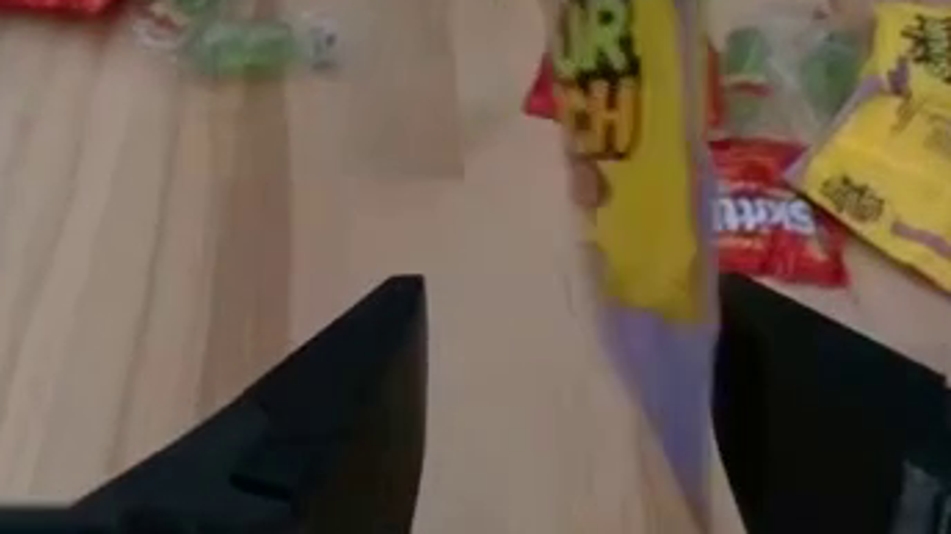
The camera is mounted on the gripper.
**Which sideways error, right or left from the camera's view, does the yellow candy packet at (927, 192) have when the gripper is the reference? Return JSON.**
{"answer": "right"}

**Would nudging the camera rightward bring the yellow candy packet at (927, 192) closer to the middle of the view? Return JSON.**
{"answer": "yes"}

